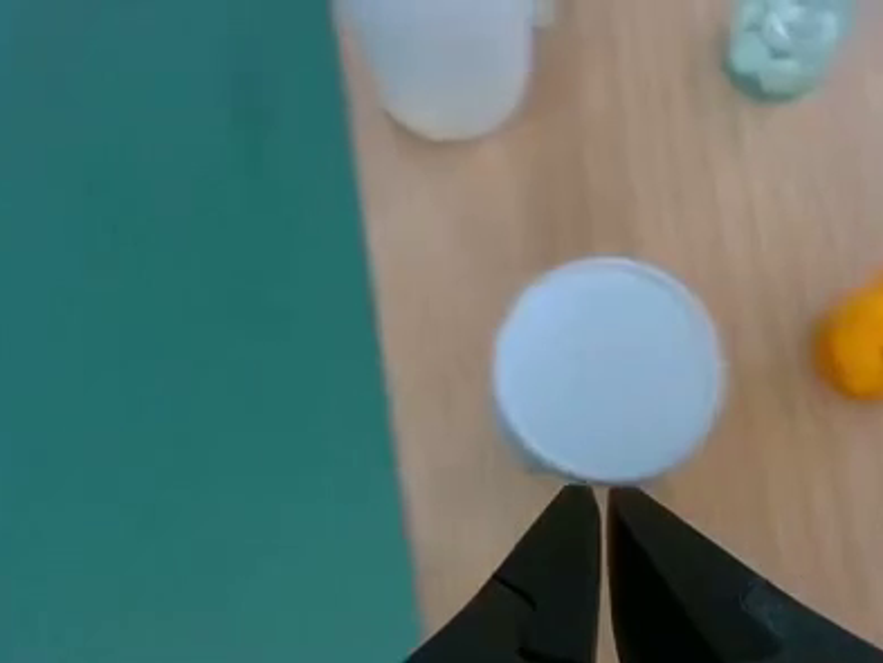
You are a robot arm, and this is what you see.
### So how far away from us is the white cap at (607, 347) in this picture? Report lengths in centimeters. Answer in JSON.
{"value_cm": 8.3}

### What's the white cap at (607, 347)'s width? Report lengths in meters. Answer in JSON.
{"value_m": 0.026}

